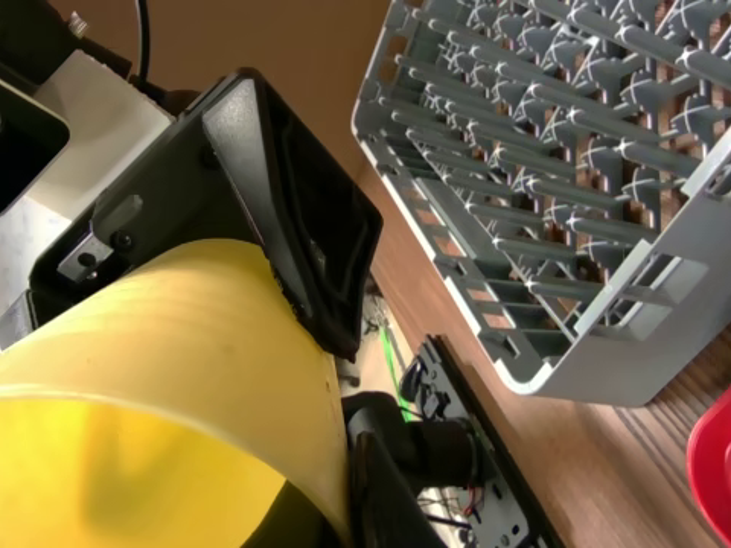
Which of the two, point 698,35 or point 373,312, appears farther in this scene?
point 373,312

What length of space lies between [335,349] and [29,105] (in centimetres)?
11.0

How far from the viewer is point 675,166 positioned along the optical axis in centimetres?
31.0

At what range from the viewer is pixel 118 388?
0.06 m

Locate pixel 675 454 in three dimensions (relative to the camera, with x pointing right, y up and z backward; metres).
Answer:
(0.209, -0.122, -0.341)

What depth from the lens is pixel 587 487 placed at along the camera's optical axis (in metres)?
0.40

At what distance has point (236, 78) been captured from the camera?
133 millimetres

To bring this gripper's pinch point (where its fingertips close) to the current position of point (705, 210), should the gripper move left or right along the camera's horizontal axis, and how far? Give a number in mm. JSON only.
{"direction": "right", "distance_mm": 175}

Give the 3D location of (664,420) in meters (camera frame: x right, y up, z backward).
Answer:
(0.208, -0.102, -0.350)

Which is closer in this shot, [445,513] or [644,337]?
[644,337]

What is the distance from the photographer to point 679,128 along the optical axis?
0.34m

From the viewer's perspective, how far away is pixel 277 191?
11.7cm

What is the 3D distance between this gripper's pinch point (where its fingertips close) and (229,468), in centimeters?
3.4

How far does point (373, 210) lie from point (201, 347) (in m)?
0.10

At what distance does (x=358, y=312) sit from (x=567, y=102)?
347 mm

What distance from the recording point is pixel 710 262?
27.9cm

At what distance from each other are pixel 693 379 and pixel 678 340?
39 millimetres

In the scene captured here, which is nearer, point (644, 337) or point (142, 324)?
point (142, 324)

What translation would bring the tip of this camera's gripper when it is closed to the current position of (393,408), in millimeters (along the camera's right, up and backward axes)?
(29, -88, -359)

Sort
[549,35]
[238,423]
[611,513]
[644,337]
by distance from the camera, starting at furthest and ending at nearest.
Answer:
[549,35]
[611,513]
[644,337]
[238,423]

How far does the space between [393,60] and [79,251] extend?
53.7 cm

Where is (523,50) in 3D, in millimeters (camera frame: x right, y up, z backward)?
(157, 223, -498)

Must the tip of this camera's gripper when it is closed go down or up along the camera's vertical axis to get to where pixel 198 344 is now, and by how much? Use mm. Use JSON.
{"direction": "up", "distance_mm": 24}

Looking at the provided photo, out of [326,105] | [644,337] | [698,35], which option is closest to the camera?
[644,337]

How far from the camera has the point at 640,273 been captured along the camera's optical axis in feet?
0.92

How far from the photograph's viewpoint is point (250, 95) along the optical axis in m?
0.13
